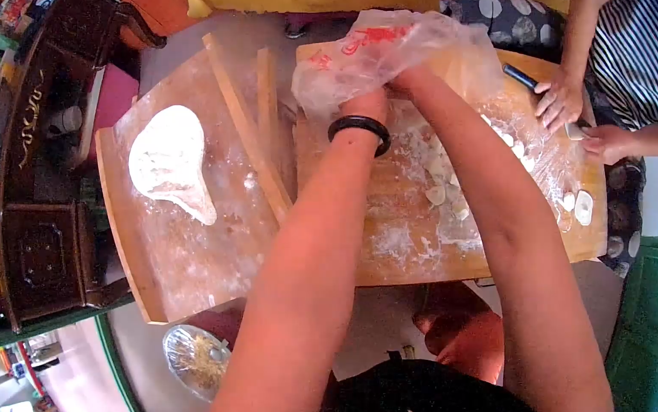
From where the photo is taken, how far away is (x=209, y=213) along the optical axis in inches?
12.17

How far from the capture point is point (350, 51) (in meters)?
0.297

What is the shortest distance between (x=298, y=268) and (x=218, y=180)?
0.217 m

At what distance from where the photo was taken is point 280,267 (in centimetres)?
19.3

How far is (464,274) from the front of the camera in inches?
15.32

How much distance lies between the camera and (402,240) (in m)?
0.403

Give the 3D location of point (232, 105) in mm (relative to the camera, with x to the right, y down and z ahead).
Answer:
(-124, -130, 308)

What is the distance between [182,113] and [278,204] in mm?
177

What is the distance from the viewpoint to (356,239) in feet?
0.753

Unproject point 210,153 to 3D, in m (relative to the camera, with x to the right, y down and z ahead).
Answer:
(-0.170, -0.076, 0.349)

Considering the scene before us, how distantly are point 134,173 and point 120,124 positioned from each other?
7.47 inches

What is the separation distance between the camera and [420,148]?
40.2 centimetres

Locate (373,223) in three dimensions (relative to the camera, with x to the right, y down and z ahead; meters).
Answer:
(0.070, 0.028, 0.413)

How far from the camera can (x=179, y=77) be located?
0.363 meters

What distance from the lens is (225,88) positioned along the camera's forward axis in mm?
311
